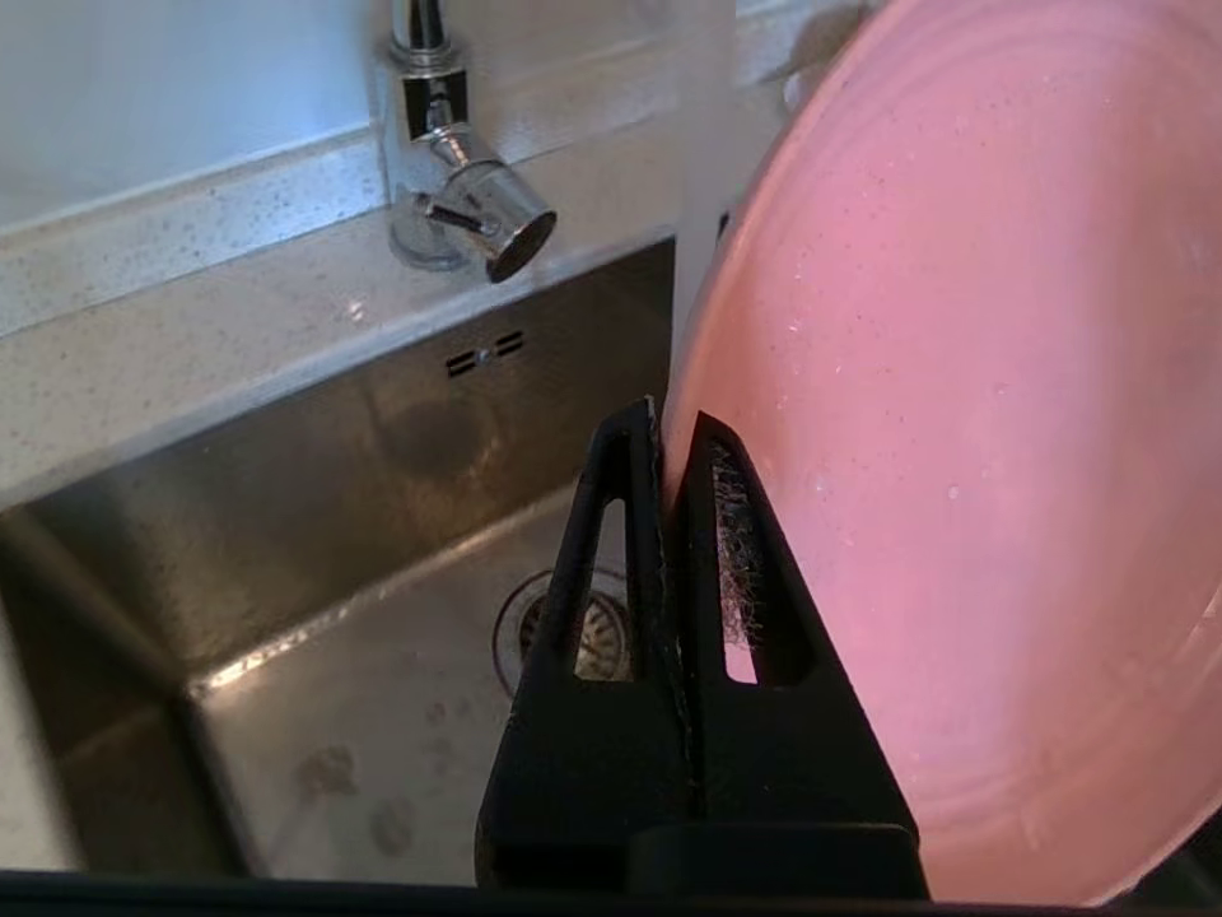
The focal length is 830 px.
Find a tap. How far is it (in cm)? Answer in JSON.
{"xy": [462, 195], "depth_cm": 36.9}
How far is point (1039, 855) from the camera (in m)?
0.17
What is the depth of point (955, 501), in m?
0.17
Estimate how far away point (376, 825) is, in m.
0.47
